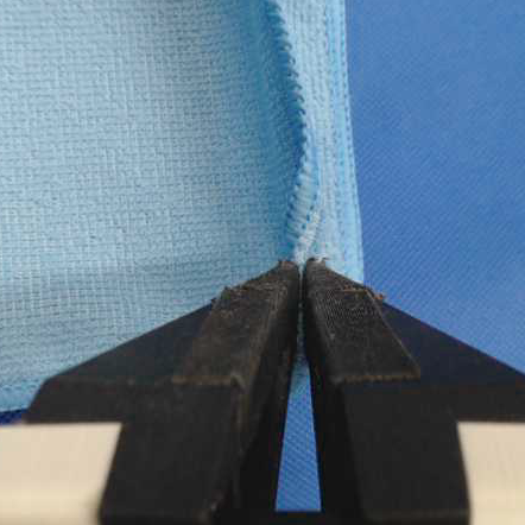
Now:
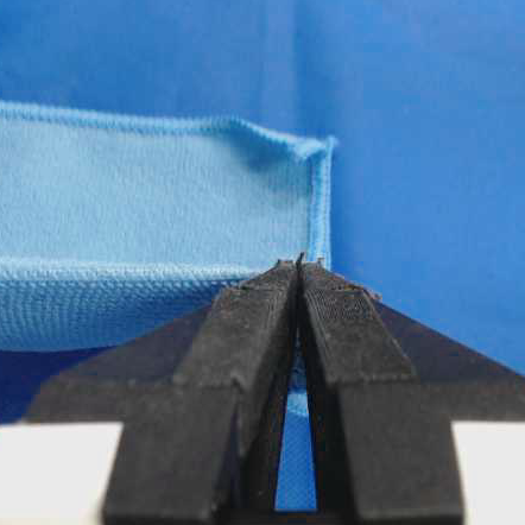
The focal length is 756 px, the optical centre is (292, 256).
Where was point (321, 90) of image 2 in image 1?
out of view
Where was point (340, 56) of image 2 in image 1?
out of view
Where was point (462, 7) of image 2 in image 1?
out of view
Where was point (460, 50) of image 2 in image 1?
out of view
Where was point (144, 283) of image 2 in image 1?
moved
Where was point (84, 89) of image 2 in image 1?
out of view
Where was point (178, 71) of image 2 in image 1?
out of view
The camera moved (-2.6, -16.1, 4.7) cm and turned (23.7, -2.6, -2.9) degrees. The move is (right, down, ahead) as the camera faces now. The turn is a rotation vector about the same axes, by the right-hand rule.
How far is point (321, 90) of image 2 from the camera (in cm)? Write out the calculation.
In image 1: out of view, so can't triangulate
Depth ≈ 27.5 cm
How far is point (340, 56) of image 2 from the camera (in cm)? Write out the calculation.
In image 1: out of view, so can't triangulate
Depth ≈ 28.5 cm
